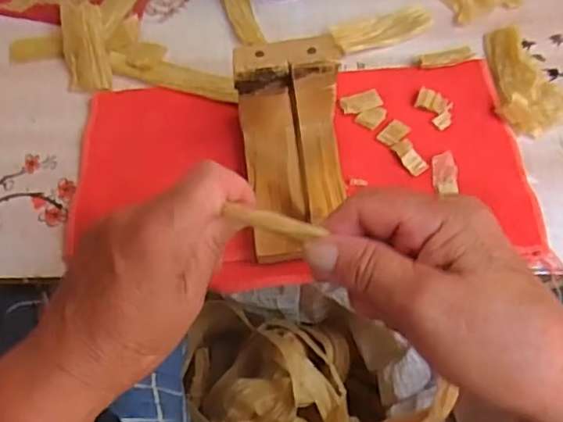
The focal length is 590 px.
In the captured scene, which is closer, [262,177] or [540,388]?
[540,388]

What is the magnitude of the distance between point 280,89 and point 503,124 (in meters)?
0.16

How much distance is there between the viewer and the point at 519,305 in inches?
8.23

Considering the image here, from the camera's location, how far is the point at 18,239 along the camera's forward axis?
390 mm

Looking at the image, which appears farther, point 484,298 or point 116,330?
point 116,330

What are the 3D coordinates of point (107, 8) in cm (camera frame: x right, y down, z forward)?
(-13.3, -15.6, 45.4)

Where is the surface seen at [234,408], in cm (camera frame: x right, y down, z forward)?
(-3.7, 15.7, 47.0)

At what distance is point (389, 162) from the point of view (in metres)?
0.39

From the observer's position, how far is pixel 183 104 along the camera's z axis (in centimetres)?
41.8

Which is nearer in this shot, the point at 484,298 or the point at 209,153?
the point at 484,298

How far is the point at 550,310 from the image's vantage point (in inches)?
8.37

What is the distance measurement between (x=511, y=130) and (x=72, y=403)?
31.7 centimetres

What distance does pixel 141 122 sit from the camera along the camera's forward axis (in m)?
0.41

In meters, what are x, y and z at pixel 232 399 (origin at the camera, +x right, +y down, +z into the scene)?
(-0.039, 0.151, 0.472)

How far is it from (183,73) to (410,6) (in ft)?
0.58

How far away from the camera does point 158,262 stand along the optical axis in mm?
263

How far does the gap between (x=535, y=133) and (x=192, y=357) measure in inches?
14.41

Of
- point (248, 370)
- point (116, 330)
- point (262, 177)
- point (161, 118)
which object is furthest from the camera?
point (248, 370)

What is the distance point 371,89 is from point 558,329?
0.796 feet

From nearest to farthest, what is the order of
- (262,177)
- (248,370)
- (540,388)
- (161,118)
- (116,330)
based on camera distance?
(540,388) → (116,330) → (262,177) → (161,118) → (248,370)

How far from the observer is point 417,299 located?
0.21 metres

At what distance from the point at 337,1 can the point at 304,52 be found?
0.488ft

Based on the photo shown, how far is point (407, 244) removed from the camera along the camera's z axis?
0.24 meters
